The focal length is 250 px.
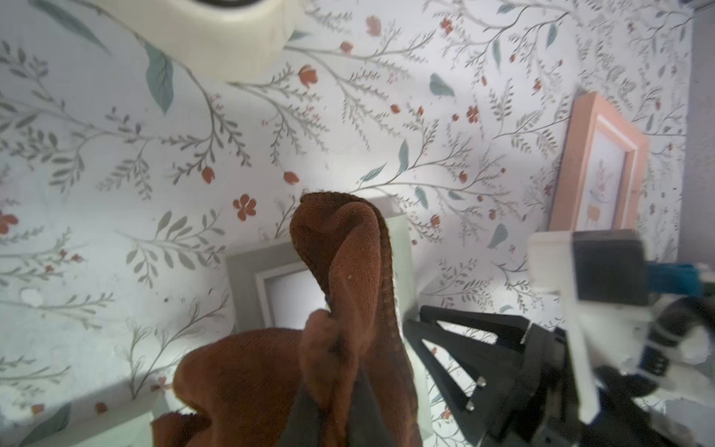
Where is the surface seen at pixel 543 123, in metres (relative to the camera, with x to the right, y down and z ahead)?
(0.233, -0.106, 0.288)

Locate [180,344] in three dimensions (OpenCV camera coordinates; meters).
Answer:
(-0.110, 0.079, 0.170)

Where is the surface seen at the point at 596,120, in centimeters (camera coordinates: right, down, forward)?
(29.4, -10.8, 28.8)

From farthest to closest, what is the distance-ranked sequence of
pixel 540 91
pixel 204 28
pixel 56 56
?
1. pixel 540 91
2. pixel 56 56
3. pixel 204 28

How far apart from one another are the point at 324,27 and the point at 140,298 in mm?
226

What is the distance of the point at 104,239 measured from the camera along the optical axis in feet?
0.502

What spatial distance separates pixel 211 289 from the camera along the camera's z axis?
0.577 ft

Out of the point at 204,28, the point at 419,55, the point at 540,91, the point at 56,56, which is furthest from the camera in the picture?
the point at 540,91

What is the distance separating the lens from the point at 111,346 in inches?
6.15

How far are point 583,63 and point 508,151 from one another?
175mm

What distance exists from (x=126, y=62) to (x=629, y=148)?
539 millimetres

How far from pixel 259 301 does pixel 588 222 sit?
380mm

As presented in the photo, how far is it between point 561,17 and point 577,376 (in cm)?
37.0

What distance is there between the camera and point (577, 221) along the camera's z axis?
290 millimetres

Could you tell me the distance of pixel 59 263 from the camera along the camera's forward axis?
0.147 meters

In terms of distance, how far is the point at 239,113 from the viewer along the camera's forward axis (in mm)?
178

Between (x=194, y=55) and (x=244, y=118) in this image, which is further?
(x=244, y=118)

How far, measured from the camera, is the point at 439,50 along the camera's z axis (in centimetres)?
23.8

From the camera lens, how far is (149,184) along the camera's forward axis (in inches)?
6.32

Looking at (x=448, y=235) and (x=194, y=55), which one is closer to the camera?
(x=194, y=55)

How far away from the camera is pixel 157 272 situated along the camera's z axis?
0.539 feet

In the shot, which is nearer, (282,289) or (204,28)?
(204,28)

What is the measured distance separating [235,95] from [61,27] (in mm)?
95
